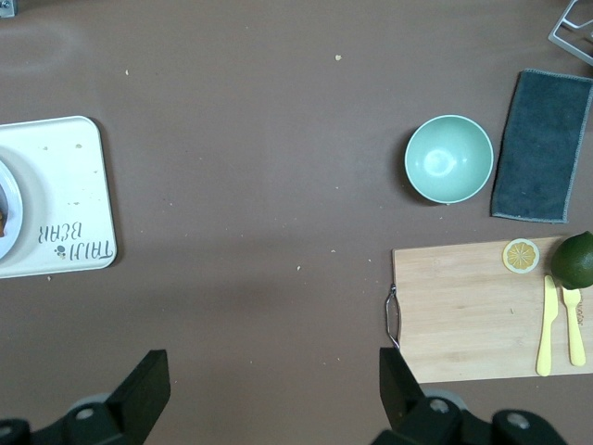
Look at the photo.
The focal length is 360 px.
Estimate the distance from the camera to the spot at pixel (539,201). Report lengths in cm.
59.1 cm.
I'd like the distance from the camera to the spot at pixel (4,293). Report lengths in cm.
65.2 cm.
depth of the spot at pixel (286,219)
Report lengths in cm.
61.7 cm.
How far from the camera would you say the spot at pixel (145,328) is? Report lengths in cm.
64.5 cm.
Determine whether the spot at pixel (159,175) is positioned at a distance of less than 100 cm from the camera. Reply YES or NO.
YES.
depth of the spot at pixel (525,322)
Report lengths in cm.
60.1 cm.
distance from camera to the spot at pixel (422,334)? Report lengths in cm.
61.2 cm.
